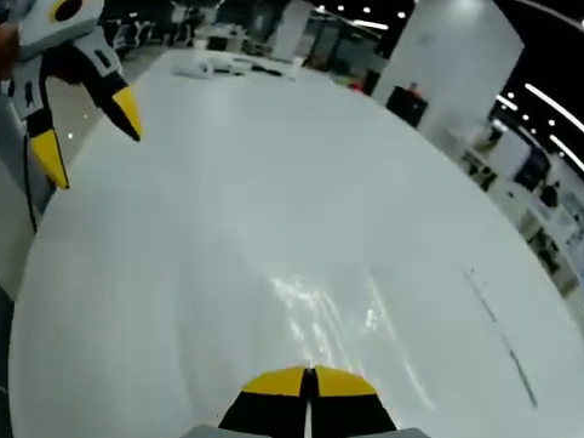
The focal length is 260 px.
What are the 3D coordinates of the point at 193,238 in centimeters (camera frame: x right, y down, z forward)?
(-9.7, 1.8, 23.8)

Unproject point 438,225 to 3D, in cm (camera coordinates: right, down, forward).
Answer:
(27.3, 0.7, 42.5)

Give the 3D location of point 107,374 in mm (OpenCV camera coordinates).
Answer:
(-134, 105, 120)

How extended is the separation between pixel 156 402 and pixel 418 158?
2.727 feet

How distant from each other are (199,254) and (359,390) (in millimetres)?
191

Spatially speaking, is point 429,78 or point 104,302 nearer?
point 104,302

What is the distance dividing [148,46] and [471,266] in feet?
19.14

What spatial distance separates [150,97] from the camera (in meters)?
0.48

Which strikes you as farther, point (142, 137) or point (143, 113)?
point (143, 113)

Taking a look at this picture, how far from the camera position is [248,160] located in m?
0.38

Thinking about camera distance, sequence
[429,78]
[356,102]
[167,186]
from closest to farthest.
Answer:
[167,186]
[356,102]
[429,78]

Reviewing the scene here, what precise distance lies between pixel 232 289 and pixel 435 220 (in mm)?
402

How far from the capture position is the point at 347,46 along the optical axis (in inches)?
161.70

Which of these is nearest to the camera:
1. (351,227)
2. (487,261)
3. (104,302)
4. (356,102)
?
(104,302)

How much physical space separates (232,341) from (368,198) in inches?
12.25

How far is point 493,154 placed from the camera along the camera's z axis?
1644mm

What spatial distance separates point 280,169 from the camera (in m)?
0.38

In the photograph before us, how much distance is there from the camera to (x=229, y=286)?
21.2 cm

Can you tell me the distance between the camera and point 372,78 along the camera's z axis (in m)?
2.69

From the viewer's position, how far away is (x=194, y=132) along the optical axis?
394 millimetres

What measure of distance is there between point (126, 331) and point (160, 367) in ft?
0.13

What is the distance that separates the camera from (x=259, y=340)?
7.24 inches

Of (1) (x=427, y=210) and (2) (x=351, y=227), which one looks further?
(1) (x=427, y=210)
